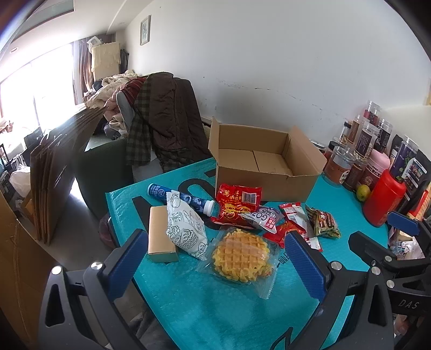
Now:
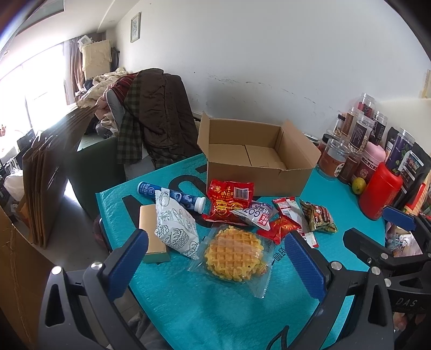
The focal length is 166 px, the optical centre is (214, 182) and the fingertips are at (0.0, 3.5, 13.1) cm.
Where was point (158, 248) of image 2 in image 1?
[167, 248]
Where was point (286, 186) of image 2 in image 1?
[292, 191]
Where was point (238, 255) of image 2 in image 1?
[245, 257]
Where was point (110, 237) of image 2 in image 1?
[119, 236]
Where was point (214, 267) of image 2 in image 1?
[221, 267]
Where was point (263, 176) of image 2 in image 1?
[271, 182]
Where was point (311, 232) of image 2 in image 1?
[315, 237]
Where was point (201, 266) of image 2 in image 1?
[208, 267]
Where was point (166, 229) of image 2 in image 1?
[177, 229]
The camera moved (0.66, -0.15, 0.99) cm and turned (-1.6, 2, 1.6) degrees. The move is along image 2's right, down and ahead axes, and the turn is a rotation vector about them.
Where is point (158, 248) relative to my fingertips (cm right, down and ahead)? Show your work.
Match in image 1: (167, 248)
Lens distortion: too large to triangulate
Depth ≈ 21.8 cm
Right of the camera ≈ -8.3 cm
Down from the camera ≈ 9.7 cm
Offset = (right, down, depth) - fingertips = (-8.3, 9.7, 21.8) - (0.0, 3.5, 13.1) = (-8.3, 6.2, 8.7) cm
If I closed now, would that point be between the fingertips? no
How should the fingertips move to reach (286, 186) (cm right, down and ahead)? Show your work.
Match in image 1: (292, 191)
Lens distortion: small
With the camera's turn undone = (292, 191) rotated by (1.6, -2, -1.6) degrees = (285, 184)
Parallax in y = 184 - 186 = -2 px, too small to triangulate
Depth ≈ 34.6 cm
Right of the camera ≈ 15.9 cm
Down from the camera ≈ 0.9 cm
Offset = (right, down, depth) - fingertips = (15.9, 0.9, 34.6) - (0.0, 3.5, 13.1) = (15.9, -2.6, 21.5) cm
If I closed now, would that point be between the fingertips? no
